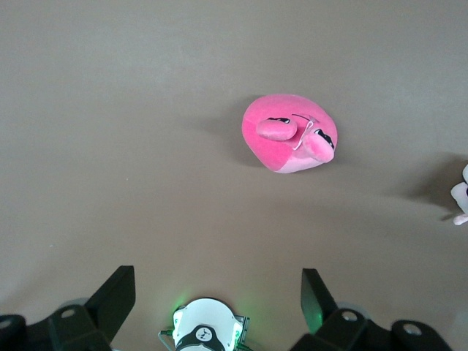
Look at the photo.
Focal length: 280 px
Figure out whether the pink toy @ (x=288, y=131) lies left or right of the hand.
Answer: Right.
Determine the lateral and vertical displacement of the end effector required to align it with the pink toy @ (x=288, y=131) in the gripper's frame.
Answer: 0.089 metres to the right, 0.110 metres up.
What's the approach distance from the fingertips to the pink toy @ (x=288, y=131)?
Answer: 0.273 metres.
